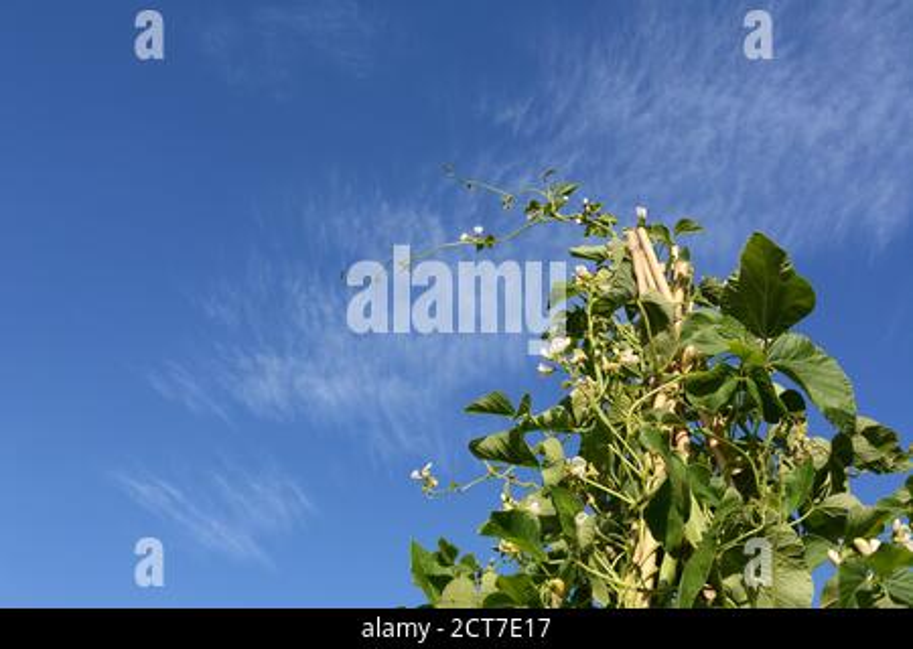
Q1. Give me the width of the green leaf @ (767, 291), please. I need it in m.
A1. 0.10 m

Q2. How much distance separates the camera from the green leaf @ (767, 291) in m?
A2. 1.67 m

